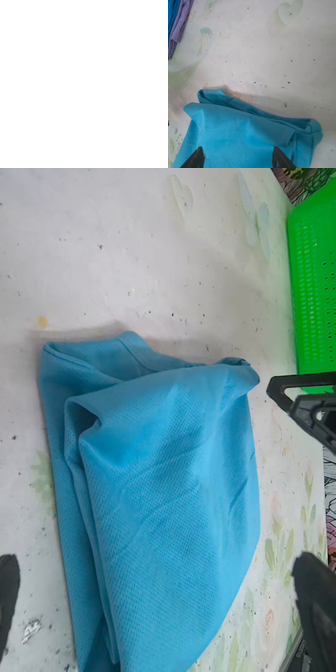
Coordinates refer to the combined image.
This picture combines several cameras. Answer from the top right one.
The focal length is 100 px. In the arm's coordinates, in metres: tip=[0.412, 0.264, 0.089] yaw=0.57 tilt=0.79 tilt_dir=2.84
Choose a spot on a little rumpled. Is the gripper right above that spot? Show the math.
Little rumpled: at (244, 139)
Where the gripper would land: (254, 139)
Offset right in the picture ~ -0.017 m
Offset up in the picture ~ -0.004 m
Picture right, in the arm's axes = (cos(yaw), sin(yaw)) = (cos(0.57), sin(0.57)) = (0.842, 0.540)
Picture up, in the arm's axes = (-sin(yaw), cos(yaw)) = (-0.540, 0.842)
Move = offset right * picture right + offset up * picture up = -0.017 * (0.842, 0.540) + (-0.004) * (-0.540, 0.842) = (-0.012, -0.013) m
Goal = tip + move = (0.412, 0.264) + (-0.012, -0.013) = (0.400, 0.251) m
Length of the move = sqrt((-0.012)**2 + (-0.013)**2) = 0.018 m
Lined up (within 0.02 m)? 0.018 < 0.02, so yes
